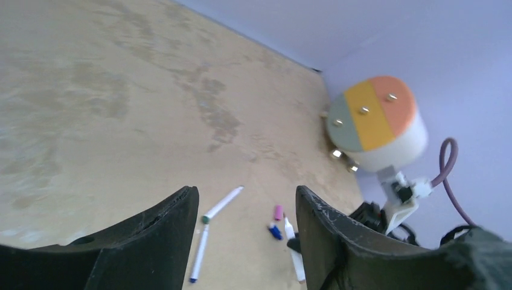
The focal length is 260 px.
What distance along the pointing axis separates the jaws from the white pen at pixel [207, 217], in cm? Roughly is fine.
The fingertips would come level with the white pen at pixel [207, 217] after a forward move of 11 centimetres.
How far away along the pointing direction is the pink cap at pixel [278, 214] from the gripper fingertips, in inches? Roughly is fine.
Ignoring sideways offset, the pink cap at pixel [278, 214] is ahead of the fingertips along the approach axis by 7 inches.
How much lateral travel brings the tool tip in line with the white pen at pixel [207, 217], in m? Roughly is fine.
To line the gripper up with the white pen at pixel [207, 217], it needs to move 0.07 metres left.
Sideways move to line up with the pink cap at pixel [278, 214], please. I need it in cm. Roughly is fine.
I need to move sideways to line up with the pink cap at pixel [278, 214], and the move is 4 centimetres right.
